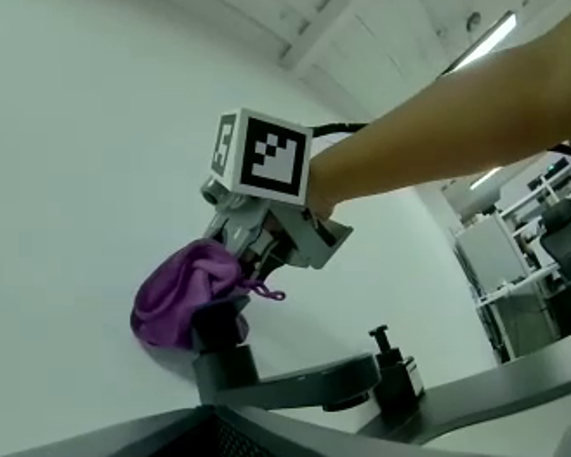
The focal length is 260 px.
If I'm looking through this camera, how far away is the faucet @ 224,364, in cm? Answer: 17.3 centimeters
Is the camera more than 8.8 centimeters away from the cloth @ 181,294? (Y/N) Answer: Y
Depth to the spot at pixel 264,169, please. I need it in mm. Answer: 204 millimeters
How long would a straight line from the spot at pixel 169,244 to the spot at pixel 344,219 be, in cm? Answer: 55.8 centimeters
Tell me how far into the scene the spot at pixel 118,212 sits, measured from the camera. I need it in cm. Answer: 27.0 centimeters
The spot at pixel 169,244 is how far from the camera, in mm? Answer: 295 millimeters
